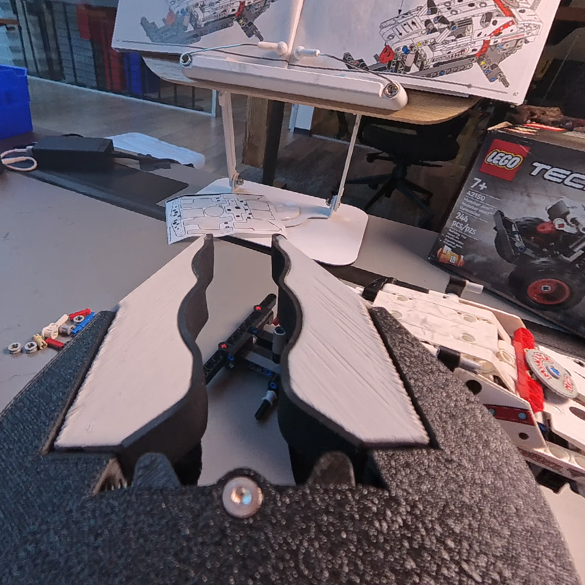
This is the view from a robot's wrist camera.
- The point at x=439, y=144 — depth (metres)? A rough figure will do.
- 1.98m.
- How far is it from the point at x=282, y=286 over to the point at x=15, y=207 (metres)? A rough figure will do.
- 0.42m.
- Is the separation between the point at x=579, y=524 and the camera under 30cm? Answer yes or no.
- Yes.
